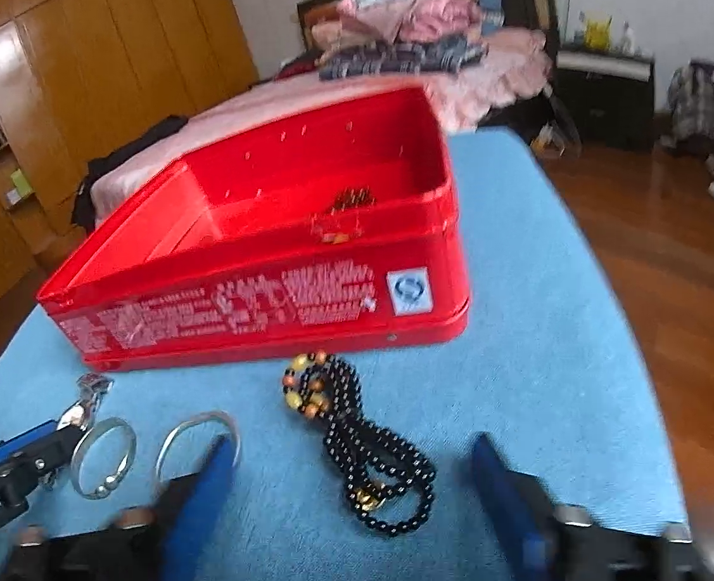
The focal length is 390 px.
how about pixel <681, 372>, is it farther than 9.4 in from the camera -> yes
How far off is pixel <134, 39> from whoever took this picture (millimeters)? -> 2321 mm
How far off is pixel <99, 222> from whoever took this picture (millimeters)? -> 1513 mm
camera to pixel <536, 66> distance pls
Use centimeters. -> 148.8 cm
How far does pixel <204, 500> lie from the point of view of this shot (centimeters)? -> 8.3 cm
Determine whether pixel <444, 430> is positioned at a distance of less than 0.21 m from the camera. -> yes
